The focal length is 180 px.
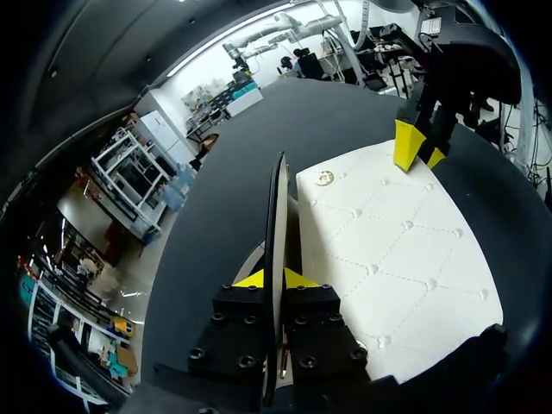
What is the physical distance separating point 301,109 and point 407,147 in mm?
550

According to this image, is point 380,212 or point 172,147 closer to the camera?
point 380,212

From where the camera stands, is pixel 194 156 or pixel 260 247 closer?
pixel 260 247

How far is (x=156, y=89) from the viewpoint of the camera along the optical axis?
4208mm

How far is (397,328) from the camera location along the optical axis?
66 mm

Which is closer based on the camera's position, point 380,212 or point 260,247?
point 380,212

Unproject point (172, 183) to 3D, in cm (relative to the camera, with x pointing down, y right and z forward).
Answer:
(-43.2, -199.6, 313.3)

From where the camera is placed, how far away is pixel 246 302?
0.072 metres

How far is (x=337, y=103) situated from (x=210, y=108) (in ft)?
18.217

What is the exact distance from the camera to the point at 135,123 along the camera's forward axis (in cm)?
350.1

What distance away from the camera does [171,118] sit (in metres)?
4.461

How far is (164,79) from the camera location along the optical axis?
4199 mm

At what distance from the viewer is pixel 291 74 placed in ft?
13.469

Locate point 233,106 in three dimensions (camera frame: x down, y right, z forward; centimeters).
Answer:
(-87.5, -37.5, 141.6)

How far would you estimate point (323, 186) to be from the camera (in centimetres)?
16.8

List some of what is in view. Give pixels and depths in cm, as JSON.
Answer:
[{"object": "small round gold clasp", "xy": [325, 178], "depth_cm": 17.3}]

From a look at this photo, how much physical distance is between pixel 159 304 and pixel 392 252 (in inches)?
15.42

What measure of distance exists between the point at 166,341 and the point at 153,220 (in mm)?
3702
